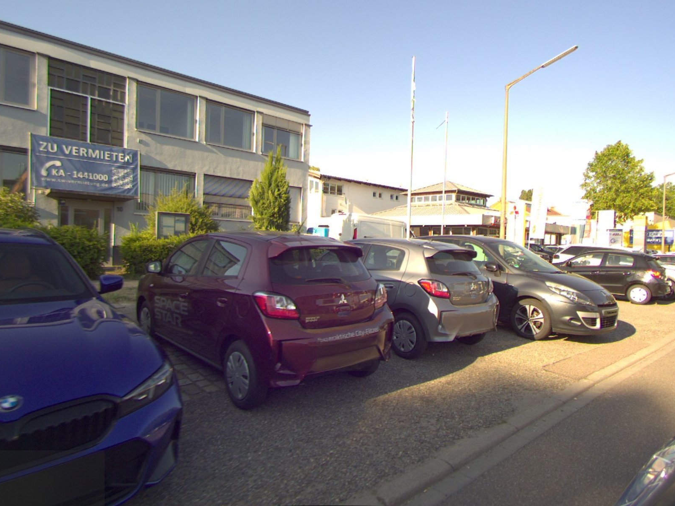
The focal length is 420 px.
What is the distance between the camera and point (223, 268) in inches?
160

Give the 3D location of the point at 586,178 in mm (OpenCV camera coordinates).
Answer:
(33006, -9495, 56165)

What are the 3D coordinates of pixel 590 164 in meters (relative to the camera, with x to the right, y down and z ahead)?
(32.60, -10.96, 54.52)

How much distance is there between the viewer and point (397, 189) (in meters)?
52.3

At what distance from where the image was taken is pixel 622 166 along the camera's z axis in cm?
5109

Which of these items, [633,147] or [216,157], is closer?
[216,157]

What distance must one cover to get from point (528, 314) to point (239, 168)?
15.0 m

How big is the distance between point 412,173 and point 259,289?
1813 centimetres

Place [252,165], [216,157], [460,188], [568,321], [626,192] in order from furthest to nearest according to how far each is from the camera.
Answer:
[626,192] → [460,188] → [252,165] → [216,157] → [568,321]

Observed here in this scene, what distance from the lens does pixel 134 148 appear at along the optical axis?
16.0 metres

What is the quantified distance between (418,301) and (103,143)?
14631 millimetres

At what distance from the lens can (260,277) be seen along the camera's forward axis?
11.7 ft

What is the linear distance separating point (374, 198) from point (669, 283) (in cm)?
3849

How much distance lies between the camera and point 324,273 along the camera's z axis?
12.9 feet

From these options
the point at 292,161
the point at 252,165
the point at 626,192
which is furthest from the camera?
the point at 626,192

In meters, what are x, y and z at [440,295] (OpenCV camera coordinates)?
(1.27, 0.51, 5.21)

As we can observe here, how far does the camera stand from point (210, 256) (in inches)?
168

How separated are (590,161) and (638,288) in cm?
5029

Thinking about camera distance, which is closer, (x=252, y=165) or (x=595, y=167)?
(x=252, y=165)

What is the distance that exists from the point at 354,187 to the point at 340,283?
4429 cm

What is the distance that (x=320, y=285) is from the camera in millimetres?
3637

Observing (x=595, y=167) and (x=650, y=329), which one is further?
(x=595, y=167)

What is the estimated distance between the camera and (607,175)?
5320 cm
